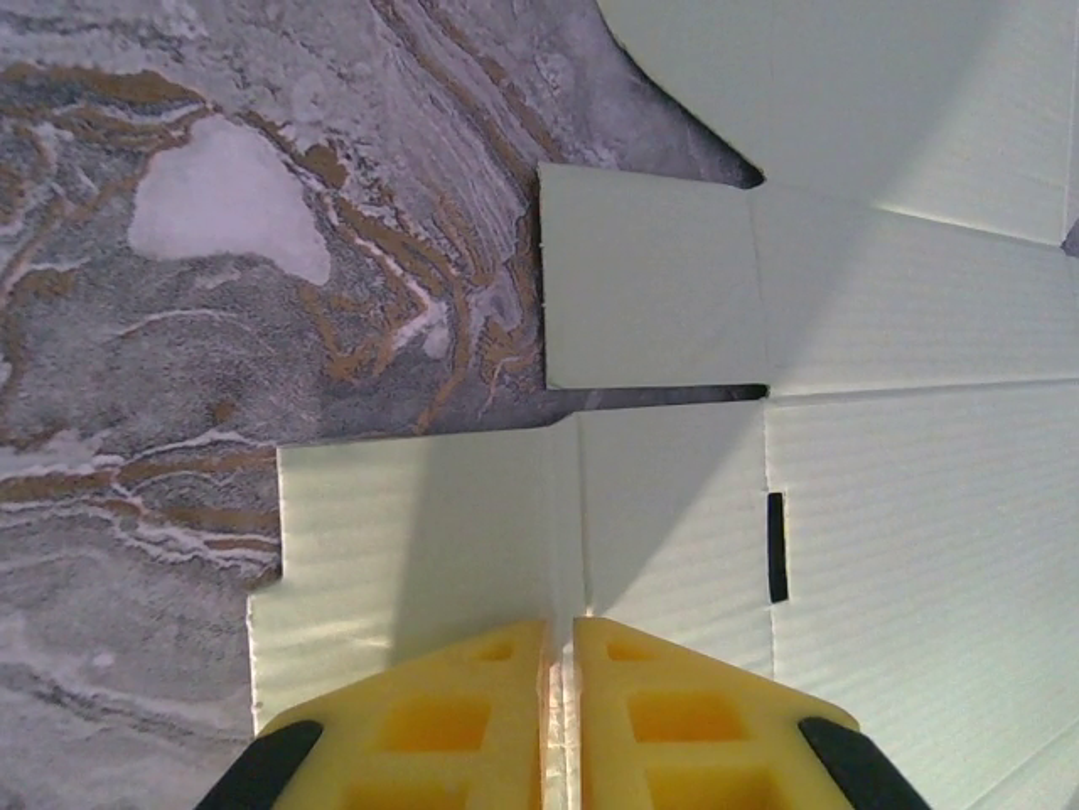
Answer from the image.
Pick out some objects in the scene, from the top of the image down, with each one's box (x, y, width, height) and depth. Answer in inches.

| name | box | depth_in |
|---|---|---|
| white cardboard sheet | [600, 0, 477, 246] | 6.5 |
| white cardboard sheet | [541, 165, 538, 230] | 4.3 |

